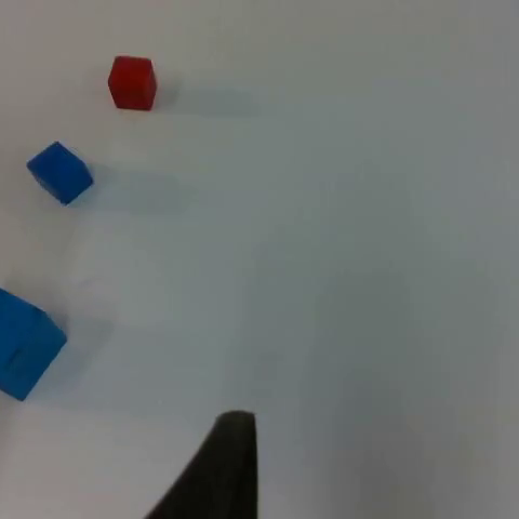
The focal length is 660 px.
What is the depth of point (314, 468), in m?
0.412
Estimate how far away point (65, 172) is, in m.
0.477
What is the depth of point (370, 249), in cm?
48.0
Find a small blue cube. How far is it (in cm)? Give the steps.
Position in the image: (60, 172)
Edges: (42, 187), (78, 158)
Apparent size = sqrt((78 - 42)^2 + (187 - 158)^2) = 46 px
Real size: about 3.4 cm
Depth = focal length * real size / apparent size = 660 * 3.4 / 46 = 48.8 cm
